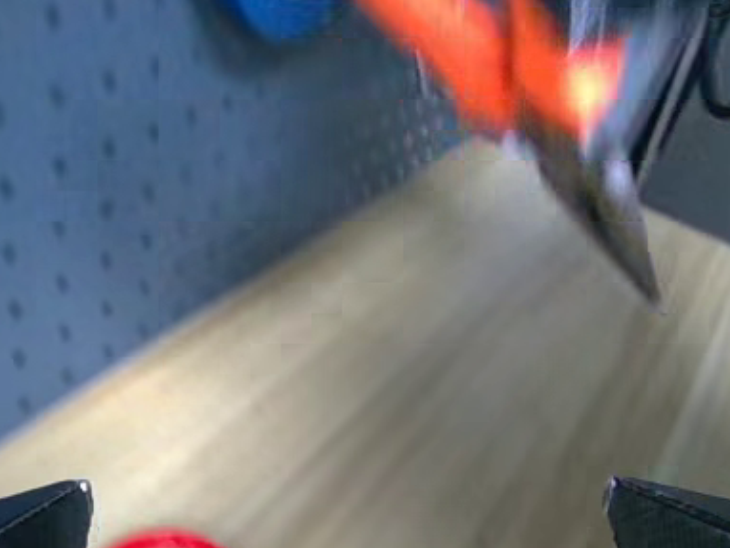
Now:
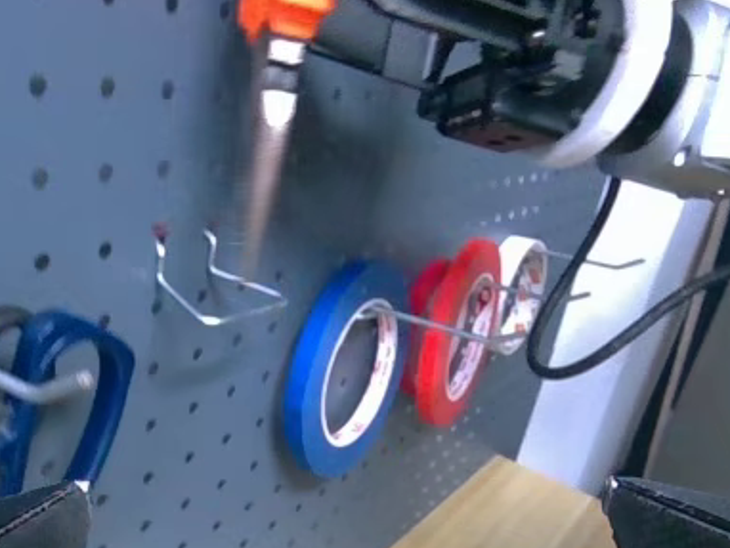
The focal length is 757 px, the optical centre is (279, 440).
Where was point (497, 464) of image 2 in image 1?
[476, 149]
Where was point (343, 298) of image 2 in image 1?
out of view
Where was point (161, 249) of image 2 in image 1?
out of view
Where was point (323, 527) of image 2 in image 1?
[265, 153]
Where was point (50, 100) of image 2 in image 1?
out of view
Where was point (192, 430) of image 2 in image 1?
out of view
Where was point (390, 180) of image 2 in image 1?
out of view
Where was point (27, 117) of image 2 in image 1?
out of view
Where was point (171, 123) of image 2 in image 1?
out of view
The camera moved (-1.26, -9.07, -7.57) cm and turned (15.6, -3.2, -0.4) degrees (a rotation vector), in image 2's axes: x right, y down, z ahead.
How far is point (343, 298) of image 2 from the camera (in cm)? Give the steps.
Match in image 1: out of view, so can't triangulate
Depth by eye ≈ 35.5 cm
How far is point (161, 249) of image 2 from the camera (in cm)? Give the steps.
Match in image 1: out of view, so can't triangulate
Depth by eye ≈ 27.0 cm
